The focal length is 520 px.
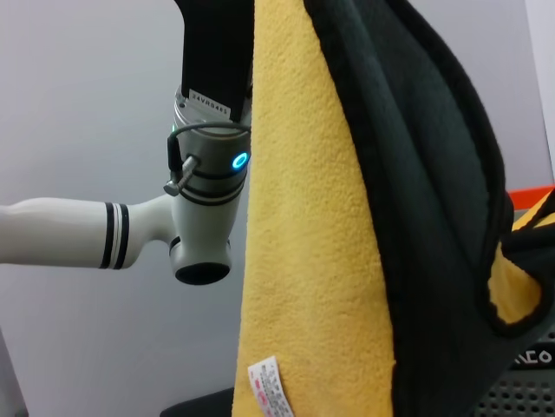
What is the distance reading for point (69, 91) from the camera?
0.67m

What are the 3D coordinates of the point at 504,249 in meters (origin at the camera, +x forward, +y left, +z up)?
(0.416, -0.173, -0.031)

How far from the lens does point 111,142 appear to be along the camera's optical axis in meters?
0.68

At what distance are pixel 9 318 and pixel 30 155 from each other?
21.5 cm

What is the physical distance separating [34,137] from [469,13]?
58.2 centimetres

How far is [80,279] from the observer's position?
694 millimetres

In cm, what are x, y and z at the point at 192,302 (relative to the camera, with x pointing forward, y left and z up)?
(71.0, 12.3, -12.5)

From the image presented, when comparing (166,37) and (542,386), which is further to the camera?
(166,37)

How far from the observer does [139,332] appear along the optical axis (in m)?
0.71

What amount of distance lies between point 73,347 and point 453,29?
652mm

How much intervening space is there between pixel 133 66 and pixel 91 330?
13.76 inches

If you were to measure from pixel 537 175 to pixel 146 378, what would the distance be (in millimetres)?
598

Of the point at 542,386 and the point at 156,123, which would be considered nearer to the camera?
the point at 542,386

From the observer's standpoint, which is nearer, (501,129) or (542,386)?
(542,386)

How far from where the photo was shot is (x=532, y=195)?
61.0 cm

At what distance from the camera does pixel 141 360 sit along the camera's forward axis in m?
0.71

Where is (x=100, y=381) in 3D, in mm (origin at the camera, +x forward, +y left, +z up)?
(718, 248, -232)

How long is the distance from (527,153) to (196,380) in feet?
1.79

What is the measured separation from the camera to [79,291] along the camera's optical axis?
2.283 ft

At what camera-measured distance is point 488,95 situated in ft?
2.31

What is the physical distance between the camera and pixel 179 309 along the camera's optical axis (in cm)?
71.0
